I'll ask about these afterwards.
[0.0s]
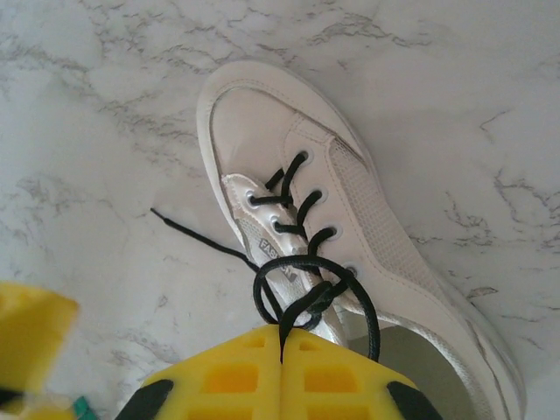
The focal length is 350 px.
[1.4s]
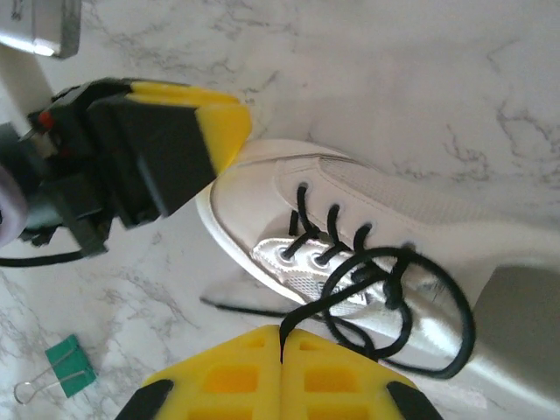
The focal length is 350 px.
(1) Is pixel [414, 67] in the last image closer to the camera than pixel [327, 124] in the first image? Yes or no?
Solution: No
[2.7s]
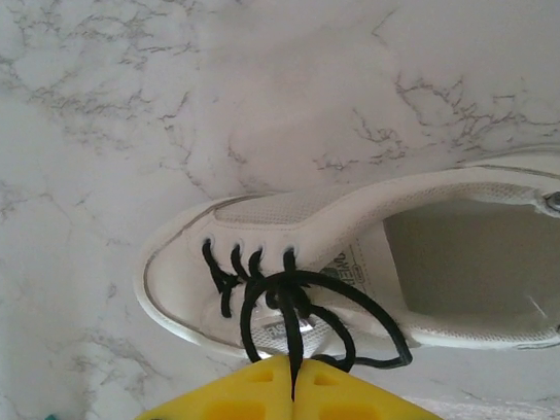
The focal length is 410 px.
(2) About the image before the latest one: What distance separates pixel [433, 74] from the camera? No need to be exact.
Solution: Approx. 7 inches
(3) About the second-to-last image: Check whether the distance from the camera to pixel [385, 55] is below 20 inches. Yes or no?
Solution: Yes
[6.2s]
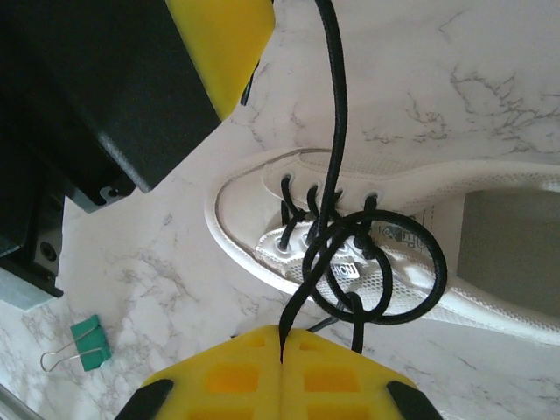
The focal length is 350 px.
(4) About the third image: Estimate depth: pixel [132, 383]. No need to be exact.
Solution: Approx. 12 inches
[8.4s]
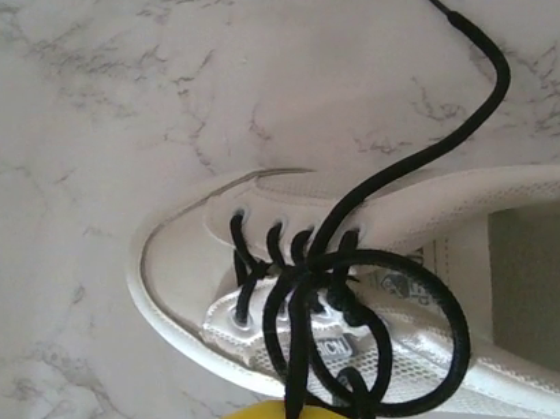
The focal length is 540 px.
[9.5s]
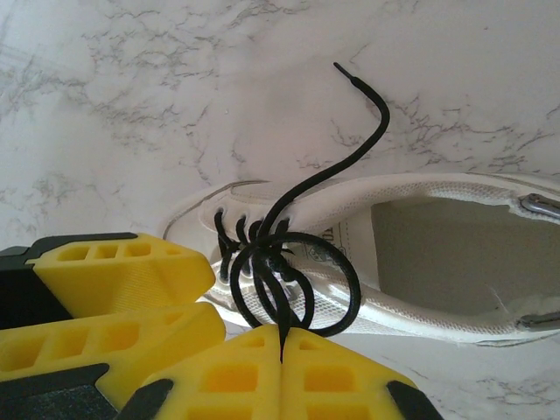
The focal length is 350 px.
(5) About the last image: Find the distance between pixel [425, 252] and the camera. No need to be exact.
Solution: Approx. 7 inches
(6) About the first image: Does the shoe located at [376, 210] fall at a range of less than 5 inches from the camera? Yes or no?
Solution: No
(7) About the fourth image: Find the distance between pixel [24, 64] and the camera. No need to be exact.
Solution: Approx. 3 inches
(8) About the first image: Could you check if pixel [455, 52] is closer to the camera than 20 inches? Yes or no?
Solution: Yes
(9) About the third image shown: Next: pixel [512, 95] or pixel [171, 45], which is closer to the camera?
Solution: Pixel [512, 95]
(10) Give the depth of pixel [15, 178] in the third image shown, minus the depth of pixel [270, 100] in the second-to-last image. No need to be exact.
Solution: 4 inches
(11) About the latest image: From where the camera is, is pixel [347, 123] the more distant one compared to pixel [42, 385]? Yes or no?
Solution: Yes
